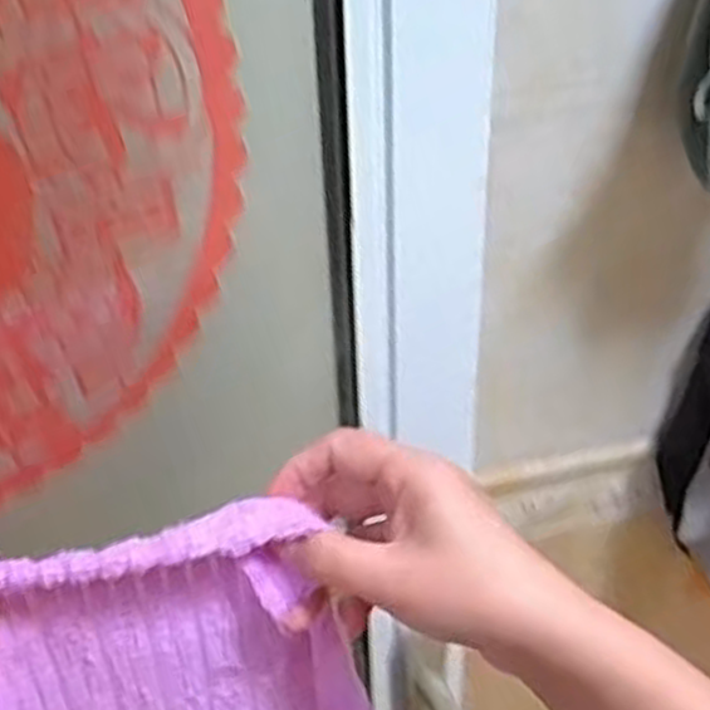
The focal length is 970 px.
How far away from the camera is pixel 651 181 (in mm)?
725

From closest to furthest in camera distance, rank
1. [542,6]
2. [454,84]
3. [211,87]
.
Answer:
[211,87] < [454,84] < [542,6]

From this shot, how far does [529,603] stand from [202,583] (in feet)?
0.452

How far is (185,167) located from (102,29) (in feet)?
0.204

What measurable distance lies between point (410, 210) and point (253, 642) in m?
0.217

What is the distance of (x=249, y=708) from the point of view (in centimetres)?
42.7

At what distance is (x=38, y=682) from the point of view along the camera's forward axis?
0.382 meters

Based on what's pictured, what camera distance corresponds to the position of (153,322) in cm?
44.6

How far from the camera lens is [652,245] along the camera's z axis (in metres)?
0.752

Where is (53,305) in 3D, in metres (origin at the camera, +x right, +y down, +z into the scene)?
(-0.129, -0.019, 0.420)

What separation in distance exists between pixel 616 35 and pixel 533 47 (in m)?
0.050

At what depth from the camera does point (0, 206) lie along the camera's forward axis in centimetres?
39.0

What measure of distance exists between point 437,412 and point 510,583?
193mm

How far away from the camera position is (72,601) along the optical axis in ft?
1.260

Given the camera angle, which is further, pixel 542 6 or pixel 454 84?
pixel 542 6

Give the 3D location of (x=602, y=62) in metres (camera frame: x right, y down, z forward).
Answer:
(0.154, -0.179, 0.634)

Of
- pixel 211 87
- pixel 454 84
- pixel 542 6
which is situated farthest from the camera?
pixel 542 6

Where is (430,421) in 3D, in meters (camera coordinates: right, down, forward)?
(0.042, 0.040, 0.548)

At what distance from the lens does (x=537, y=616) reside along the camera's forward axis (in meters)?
0.361

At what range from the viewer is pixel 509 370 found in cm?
76.6

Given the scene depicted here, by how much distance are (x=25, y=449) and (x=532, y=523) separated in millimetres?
526
